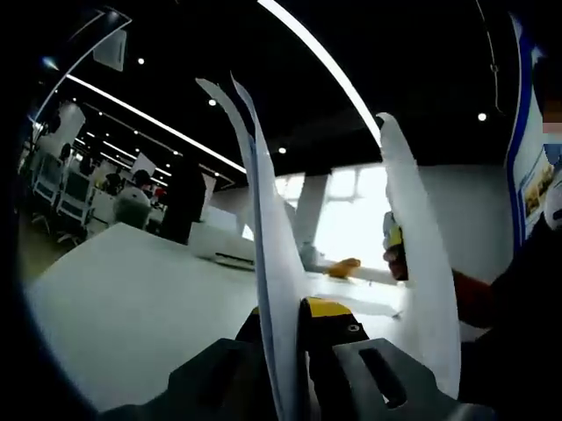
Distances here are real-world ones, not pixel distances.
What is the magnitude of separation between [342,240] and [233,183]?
4588 millimetres

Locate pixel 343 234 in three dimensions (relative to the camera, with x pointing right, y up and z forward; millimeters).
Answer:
(791, -400, 2971)

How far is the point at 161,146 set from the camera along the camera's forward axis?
13.311 feet

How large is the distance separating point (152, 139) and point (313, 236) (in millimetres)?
4923

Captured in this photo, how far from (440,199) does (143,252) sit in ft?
9.894

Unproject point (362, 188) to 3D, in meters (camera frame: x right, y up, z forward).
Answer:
(1.147, 0.384, 3.046)

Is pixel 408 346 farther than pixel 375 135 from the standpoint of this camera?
No

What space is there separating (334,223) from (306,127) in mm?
1734

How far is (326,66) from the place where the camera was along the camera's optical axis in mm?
1358

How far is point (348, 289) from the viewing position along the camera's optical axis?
2.968 feet

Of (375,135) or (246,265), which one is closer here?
(246,265)

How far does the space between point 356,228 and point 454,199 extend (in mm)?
1642

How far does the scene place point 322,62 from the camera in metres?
1.326

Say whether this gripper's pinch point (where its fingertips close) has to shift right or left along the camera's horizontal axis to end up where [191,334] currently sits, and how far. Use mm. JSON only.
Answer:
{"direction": "left", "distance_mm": 115}

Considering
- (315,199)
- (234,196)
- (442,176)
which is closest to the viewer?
(442,176)

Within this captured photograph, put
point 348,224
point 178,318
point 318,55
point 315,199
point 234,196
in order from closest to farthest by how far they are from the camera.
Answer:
1. point 178,318
2. point 318,55
3. point 348,224
4. point 315,199
5. point 234,196

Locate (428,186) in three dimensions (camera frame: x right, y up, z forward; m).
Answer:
(1.991, 0.359, 2.234)

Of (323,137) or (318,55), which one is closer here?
(318,55)

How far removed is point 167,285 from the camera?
0.256m

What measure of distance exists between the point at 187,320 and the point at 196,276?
0.245 m

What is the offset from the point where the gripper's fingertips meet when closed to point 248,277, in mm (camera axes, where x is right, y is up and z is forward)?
(-167, -194, 503)

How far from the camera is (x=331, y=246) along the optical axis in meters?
3.033

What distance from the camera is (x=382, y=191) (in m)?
2.759

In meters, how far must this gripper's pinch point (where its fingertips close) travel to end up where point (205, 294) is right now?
0.276

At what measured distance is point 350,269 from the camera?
1778mm

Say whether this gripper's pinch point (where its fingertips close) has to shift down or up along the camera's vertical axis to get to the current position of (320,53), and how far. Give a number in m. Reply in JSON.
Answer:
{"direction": "up", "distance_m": 1.488}

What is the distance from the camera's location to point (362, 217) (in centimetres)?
285.8
